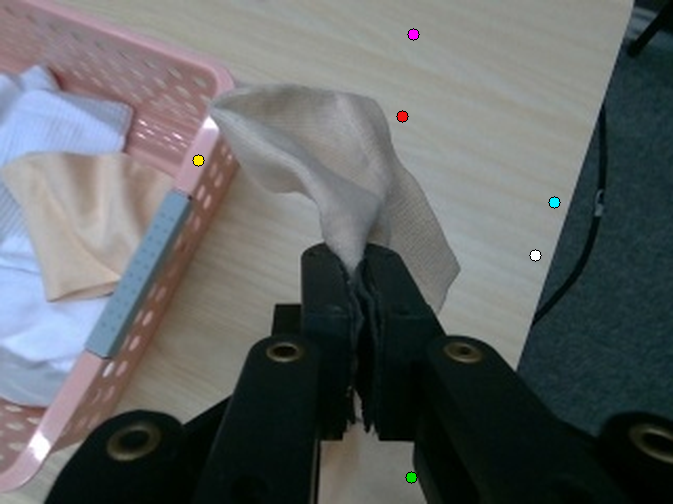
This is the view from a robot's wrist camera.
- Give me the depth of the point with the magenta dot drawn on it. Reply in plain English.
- Its depth is about 317 millimetres.
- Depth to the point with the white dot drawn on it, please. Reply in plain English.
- Approximately 281 millimetres.
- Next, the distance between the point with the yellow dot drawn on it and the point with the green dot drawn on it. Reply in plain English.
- Straight line: 202 millimetres.
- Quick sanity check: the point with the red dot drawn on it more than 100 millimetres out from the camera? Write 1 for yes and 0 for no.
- 1
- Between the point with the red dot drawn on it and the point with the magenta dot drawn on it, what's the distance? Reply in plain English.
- Roughly 63 millimetres in a straight line.
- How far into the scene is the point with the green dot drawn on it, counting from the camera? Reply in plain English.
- Maybe 253 millimetres.
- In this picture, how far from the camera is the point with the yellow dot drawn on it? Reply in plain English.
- I'd estimate 206 millimetres.
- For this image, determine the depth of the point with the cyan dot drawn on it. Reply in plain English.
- The camera is 289 millimetres from the point with the cyan dot drawn on it.
